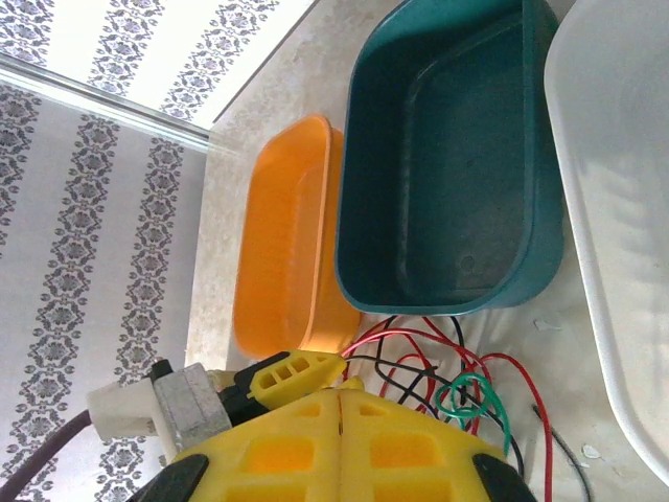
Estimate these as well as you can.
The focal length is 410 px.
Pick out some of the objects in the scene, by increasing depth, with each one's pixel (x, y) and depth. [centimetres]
white plastic bin: [607, 66]; 21.7 cm
green wire: [491, 397]; 25.8 cm
red wire: [464, 354]; 28.1 cm
dark green plastic bin: [451, 204]; 32.7 cm
orange plastic bin: [289, 295]; 49.3 cm

